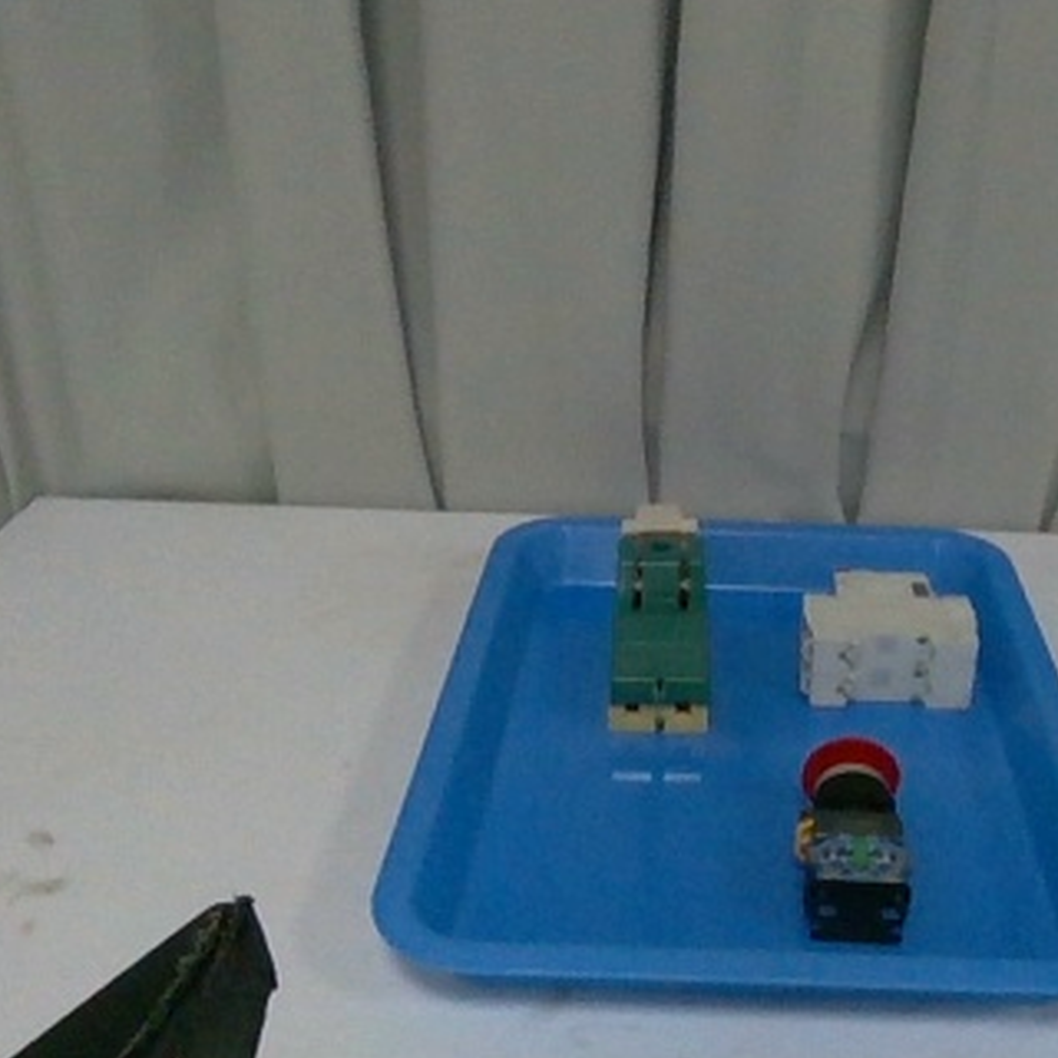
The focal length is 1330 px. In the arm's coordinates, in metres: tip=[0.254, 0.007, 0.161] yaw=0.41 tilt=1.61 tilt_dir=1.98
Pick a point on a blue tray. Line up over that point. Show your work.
Blue tray: pixel (573, 851)
Spot straight below the gripper: below the image
Gap right in the image ≈ -0.037 m
Gap up in the image ≈ 0.329 m
Image right, in the arm's axes = (cos(yaw), sin(yaw)) = (cos(0.41), sin(0.41)) = (0.917, 0.399)
Image up, in the arm's axes = (-sin(yaw), cos(yaw)) = (-0.399, 0.917)
Move = gap right × image right + gap up × image up = -0.037 × (0.917, 0.399) + 0.329 × (-0.399, 0.917) = (-0.165, 0.287) m
Goal = tip + move = (0.254, 0.007) + (-0.165, 0.287) = (0.089, 0.294) m
Length of the move = √((-0.165)² + 0.287²) = 0.331 m
Lined up before moving (within 0.02 m)? 0.331 ≥ 0.02, so no
